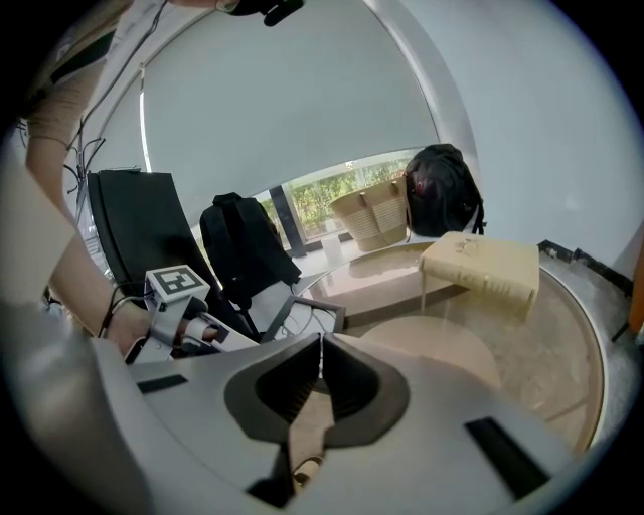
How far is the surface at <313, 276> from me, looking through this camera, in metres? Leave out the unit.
0.601
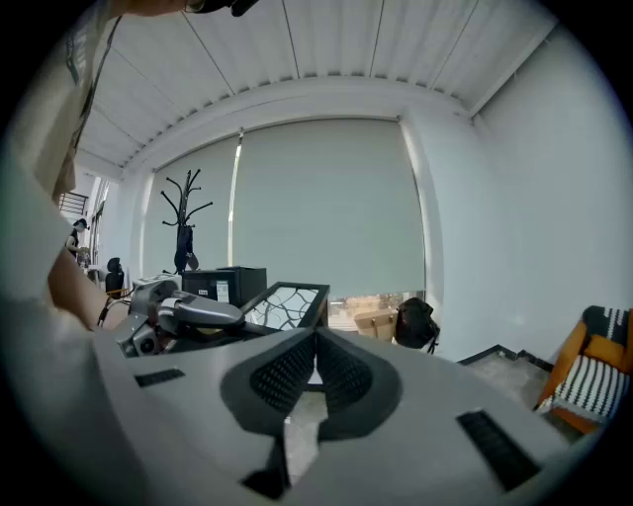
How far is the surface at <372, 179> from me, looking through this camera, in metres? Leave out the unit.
1.170
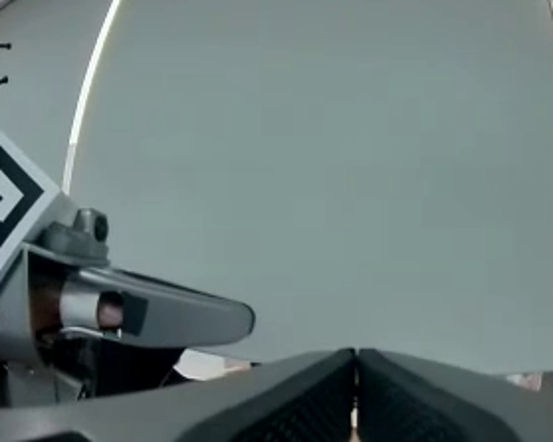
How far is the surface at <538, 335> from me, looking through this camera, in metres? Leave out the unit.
0.563
